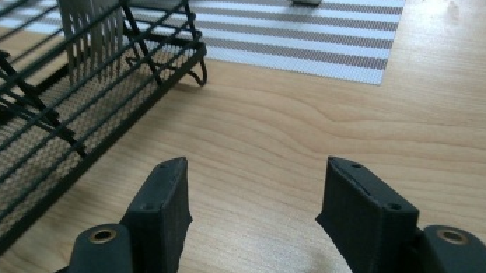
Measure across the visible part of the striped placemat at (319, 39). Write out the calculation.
Real size ~ 13.6 cm
Opposite edges: (205, 39), (392, 39)
Size in pixels = 392 - 205 = 187 px
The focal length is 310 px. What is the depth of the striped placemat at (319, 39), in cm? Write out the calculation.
Distance from the camera = focal length * real size / size in pixels = 310 * 13.6 / 187 = 22.5 cm
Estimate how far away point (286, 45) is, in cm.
22.0
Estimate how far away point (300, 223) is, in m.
0.14
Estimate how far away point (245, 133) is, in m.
0.17
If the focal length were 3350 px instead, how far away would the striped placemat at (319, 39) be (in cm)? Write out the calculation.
Distance from the camera = focal length * real size / size in pixels = 3350 * 13.6 / 187 = 243.6 cm
